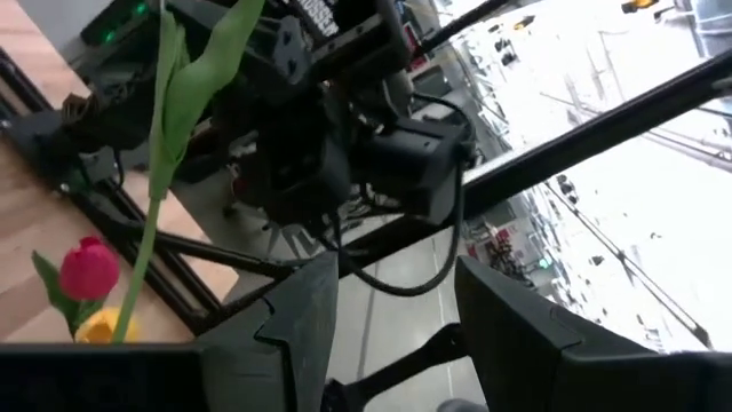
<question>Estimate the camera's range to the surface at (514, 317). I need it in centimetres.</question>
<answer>7.2</answer>
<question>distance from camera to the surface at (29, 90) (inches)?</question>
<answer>22.2</answer>
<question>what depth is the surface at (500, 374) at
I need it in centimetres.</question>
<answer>7.9</answer>
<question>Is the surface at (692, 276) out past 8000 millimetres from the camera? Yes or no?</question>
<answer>No.</answer>
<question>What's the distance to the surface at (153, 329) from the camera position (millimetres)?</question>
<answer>578</answer>
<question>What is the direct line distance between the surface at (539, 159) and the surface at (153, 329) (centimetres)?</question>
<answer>61.8</answer>
